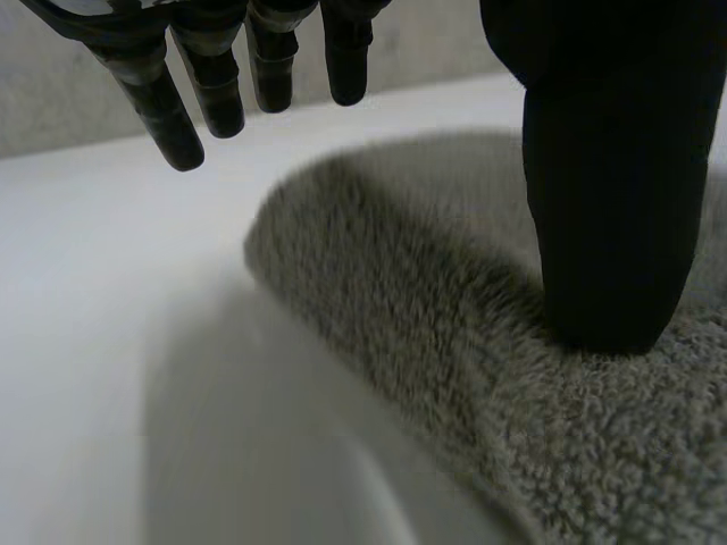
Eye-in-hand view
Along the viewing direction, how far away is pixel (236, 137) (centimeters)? Approximately 56.0 cm.
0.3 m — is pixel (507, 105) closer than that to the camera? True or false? false
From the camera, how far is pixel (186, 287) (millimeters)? Approximately 305 mm.
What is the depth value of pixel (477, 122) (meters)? 0.571 m or so.
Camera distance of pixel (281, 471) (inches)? About 8.2 in.
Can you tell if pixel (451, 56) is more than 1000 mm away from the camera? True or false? false
